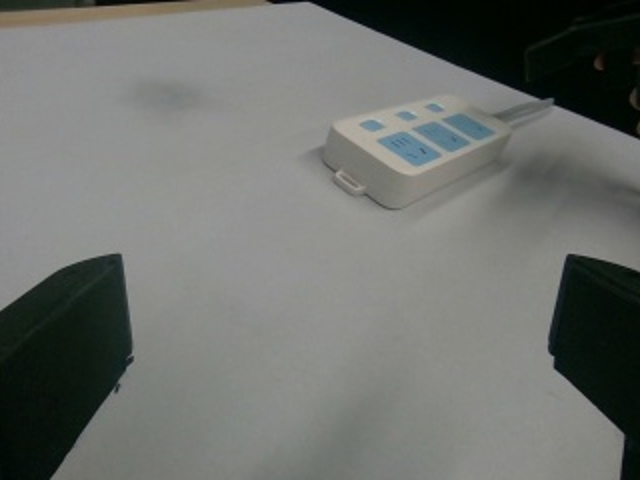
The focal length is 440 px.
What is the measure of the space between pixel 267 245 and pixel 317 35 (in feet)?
1.289

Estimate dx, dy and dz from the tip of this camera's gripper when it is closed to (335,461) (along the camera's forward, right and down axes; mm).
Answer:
(43, 1, 73)

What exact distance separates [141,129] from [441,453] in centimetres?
25.9

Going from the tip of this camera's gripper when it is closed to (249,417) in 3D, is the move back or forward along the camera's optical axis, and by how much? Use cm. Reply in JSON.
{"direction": "forward", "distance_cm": 4.7}

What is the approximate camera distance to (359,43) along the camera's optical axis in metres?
0.549

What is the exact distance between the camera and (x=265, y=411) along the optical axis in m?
0.164

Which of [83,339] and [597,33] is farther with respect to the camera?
[597,33]

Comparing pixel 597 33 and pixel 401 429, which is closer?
pixel 401 429

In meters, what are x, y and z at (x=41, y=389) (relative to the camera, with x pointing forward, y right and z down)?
(0.063, -0.042, 0.023)

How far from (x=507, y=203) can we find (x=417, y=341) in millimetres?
171

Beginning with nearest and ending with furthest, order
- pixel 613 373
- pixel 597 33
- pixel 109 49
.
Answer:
pixel 613 373 < pixel 597 33 < pixel 109 49

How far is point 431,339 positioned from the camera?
0.694 ft

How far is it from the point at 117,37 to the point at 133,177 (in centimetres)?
22.2

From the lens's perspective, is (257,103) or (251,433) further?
(257,103)

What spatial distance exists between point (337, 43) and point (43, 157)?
1.275 ft

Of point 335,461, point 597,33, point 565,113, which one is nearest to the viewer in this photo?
point 335,461

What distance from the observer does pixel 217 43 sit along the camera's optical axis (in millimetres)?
438

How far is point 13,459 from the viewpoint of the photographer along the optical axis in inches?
2.30

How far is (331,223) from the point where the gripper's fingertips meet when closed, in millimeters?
148

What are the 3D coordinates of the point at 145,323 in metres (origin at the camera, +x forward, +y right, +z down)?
(0.180, -0.074, 0.035)

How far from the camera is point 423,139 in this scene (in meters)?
0.308

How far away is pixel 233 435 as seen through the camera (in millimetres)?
155

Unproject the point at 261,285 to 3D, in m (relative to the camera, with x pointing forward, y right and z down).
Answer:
(0.211, -0.029, 0.022)

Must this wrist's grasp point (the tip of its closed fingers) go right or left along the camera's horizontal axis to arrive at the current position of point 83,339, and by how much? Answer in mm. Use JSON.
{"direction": "left", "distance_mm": 45}

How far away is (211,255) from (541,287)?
0.192 metres

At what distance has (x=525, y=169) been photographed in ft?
1.259

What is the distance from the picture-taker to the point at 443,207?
30.3 cm
